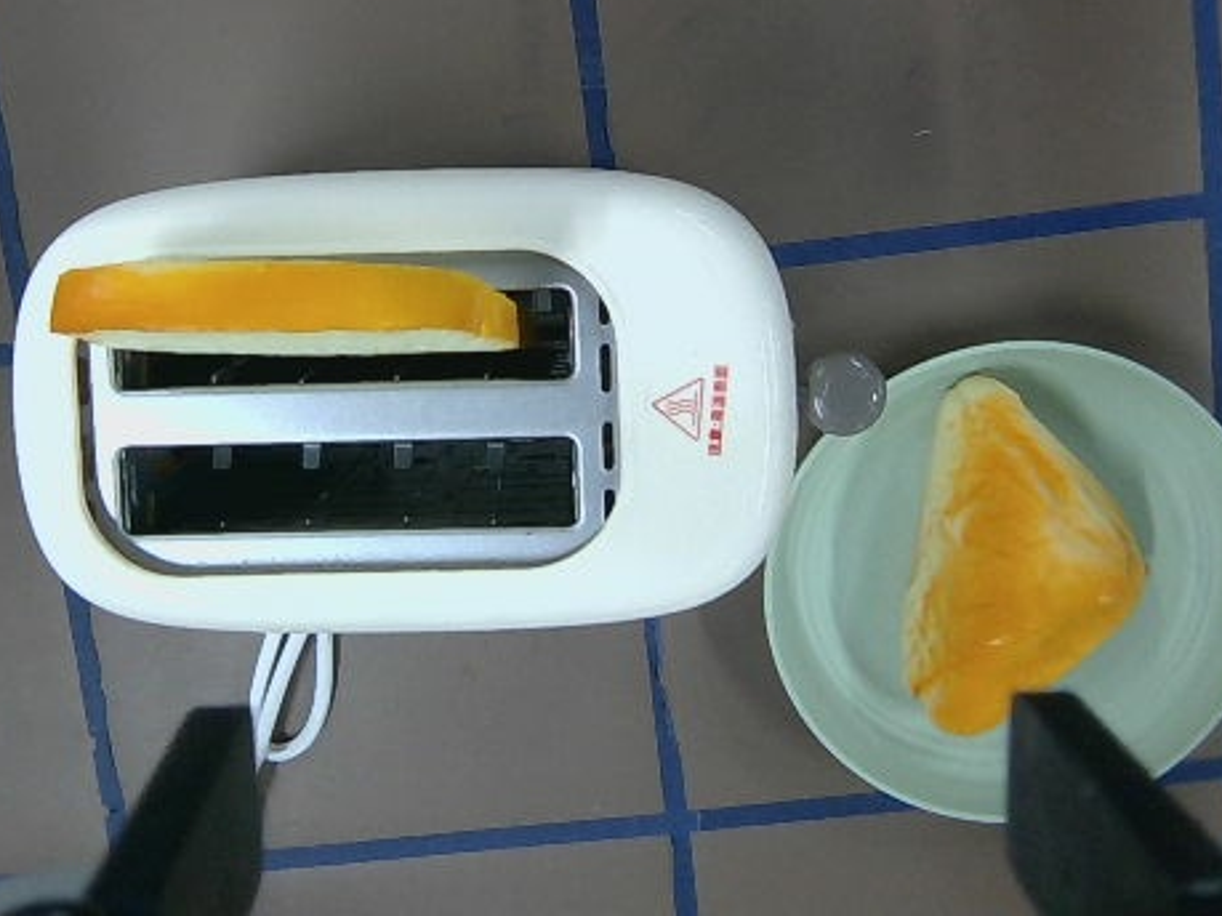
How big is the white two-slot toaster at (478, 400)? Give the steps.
Actual span ≈ 21.9 cm
Edges: (14, 400), (794, 400)
Apparent span = 794 − 14 = 780 px
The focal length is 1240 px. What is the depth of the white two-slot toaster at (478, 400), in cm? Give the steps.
Distance from the camera = focal length × actual span / apparent span = 1240 × 21.9 / 780 = 34.8 cm
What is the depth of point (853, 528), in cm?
51.1
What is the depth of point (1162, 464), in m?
0.497
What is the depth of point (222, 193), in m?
0.349
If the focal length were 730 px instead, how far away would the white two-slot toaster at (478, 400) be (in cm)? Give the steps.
Distance from the camera = focal length × actual span / apparent span = 730 × 21.9 / 780 = 20.5 cm
